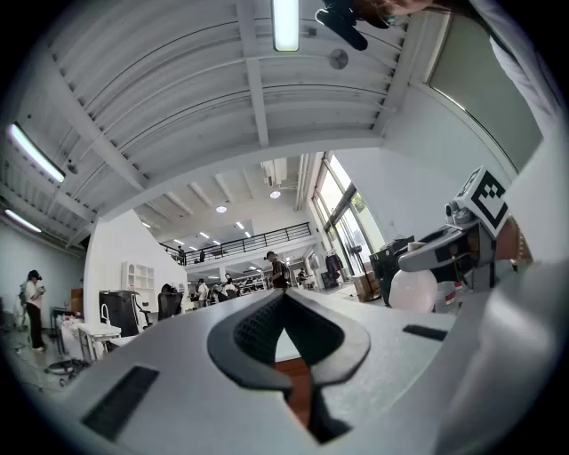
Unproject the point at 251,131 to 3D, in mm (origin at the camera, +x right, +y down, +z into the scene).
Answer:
(-423, -1212, 1506)

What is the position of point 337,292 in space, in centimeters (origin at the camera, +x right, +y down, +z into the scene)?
(180.2, 228.6, 403.5)

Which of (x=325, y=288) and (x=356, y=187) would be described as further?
(x=325, y=288)

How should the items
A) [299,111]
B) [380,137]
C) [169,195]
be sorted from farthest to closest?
[169,195]
[380,137]
[299,111]

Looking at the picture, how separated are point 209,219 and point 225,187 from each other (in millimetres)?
2405

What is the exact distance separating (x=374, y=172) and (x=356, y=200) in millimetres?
1475

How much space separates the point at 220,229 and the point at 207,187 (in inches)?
113.61

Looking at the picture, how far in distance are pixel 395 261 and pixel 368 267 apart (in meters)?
1.67

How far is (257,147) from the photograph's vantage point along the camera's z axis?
1563 mm

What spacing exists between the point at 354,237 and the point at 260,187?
18.351 feet

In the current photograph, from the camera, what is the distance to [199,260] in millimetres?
7102

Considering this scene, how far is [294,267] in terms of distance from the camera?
834.0 cm

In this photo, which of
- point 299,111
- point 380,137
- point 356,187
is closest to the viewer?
point 299,111

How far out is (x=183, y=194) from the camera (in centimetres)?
623.0

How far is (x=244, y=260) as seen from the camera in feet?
22.55

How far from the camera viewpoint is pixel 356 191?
354.8cm

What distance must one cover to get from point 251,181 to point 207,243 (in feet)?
17.09

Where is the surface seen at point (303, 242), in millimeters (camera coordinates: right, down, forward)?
(1104, 958, 7340)

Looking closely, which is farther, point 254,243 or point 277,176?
point 254,243

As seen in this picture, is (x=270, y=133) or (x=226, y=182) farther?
(x=226, y=182)

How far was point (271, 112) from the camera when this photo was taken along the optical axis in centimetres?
133.7

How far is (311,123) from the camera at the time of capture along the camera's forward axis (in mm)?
1586

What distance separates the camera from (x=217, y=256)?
7413mm
